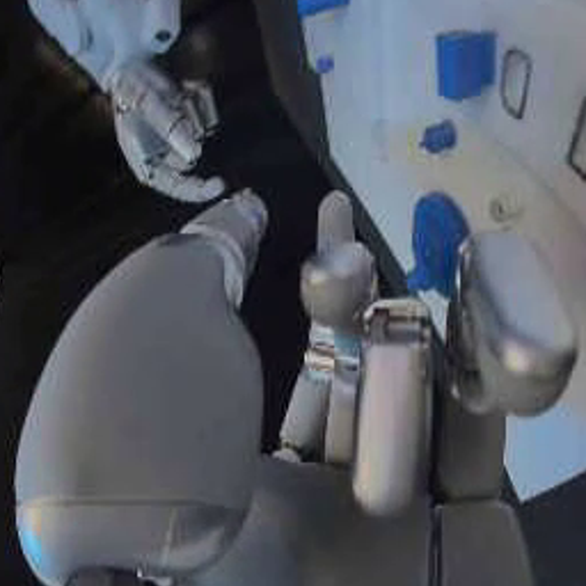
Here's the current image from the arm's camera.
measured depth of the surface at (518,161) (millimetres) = 120
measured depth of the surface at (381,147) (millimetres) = 270
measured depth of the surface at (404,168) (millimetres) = 243
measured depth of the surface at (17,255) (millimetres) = 1277
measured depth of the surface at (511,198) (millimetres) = 135
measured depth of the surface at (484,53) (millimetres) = 106
